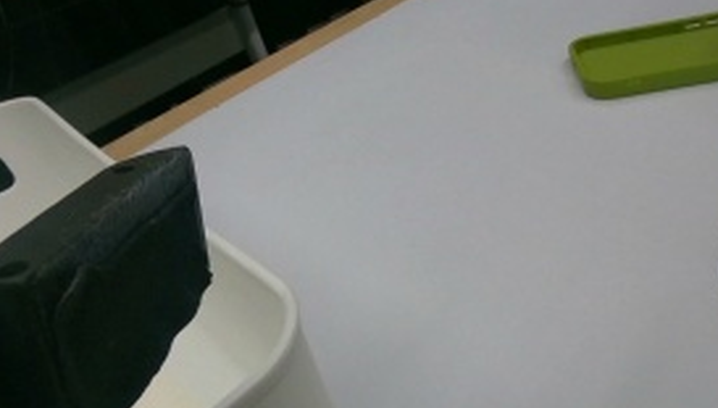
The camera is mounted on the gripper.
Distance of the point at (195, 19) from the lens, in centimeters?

Approximately 199.7 cm.

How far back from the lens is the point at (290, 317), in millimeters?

The point at (290, 317) sits about 140 mm away.

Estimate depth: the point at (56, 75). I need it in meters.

Estimated at 1.797 m.

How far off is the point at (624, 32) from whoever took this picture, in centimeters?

Maybe 39.6 cm.

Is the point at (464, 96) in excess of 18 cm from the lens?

yes

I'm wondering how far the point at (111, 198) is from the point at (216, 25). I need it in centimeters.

I'd say 198.6 cm.

